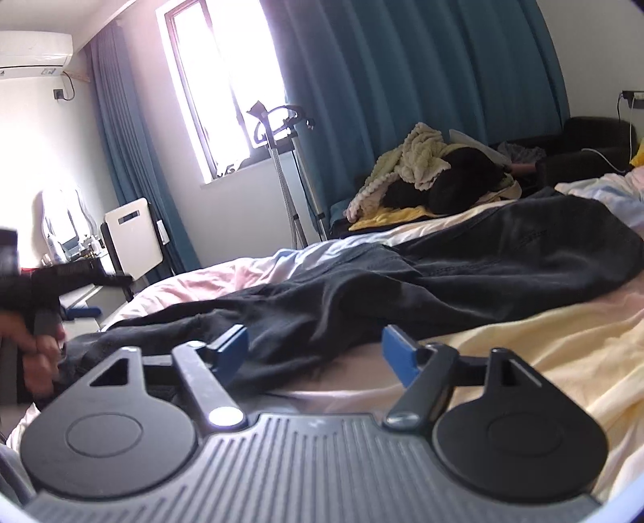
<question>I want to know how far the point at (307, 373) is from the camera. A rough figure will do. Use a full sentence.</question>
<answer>From the viewpoint of this photo, the point at (307, 373) is 12 inches away.</answer>
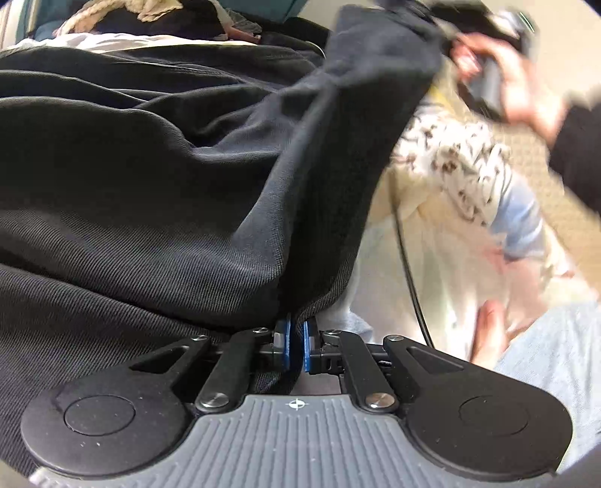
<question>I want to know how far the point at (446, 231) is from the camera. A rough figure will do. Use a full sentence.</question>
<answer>From the viewpoint of this photo, the point at (446, 231) is 17 inches away.</answer>
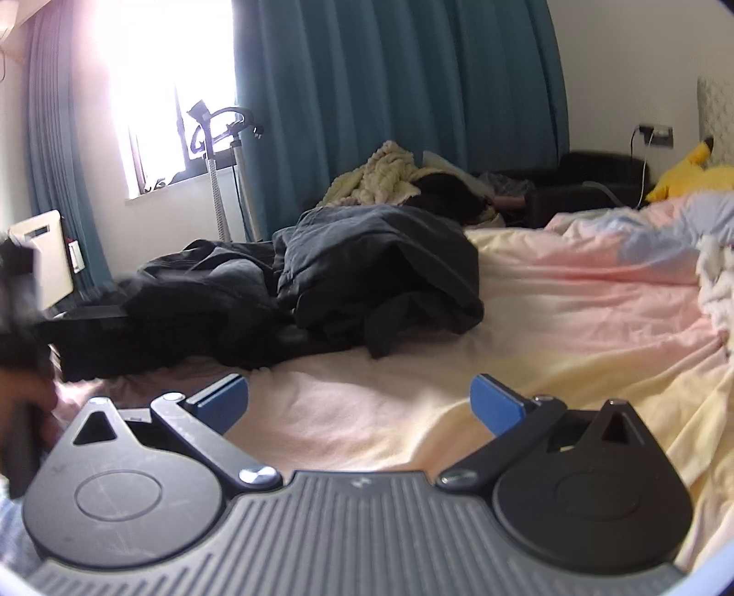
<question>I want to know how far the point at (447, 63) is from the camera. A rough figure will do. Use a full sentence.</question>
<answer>From the viewpoint of this photo, the point at (447, 63) is 50 inches away.</answer>
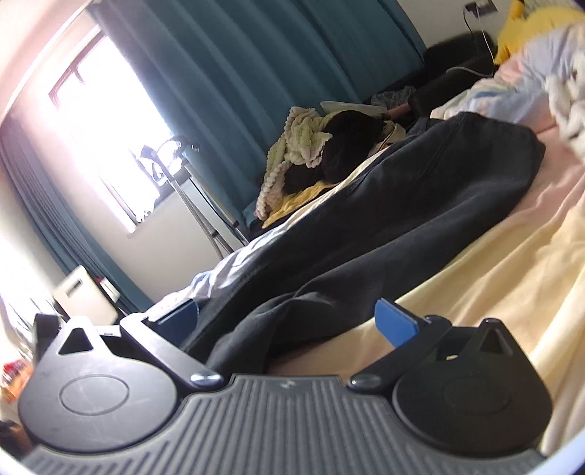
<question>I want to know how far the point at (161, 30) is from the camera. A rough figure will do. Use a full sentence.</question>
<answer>From the viewpoint of this photo, the point at (161, 30) is 45 inches away.</answer>
